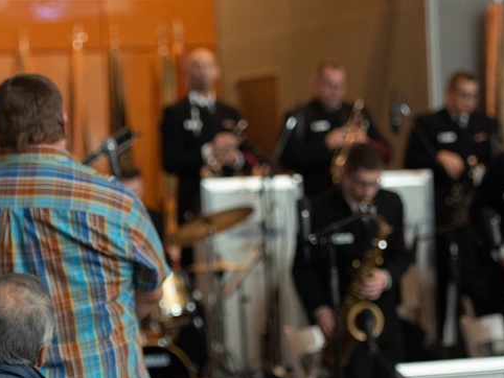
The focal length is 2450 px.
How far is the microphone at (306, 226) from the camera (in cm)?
1021.5
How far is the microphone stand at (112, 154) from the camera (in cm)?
867.2
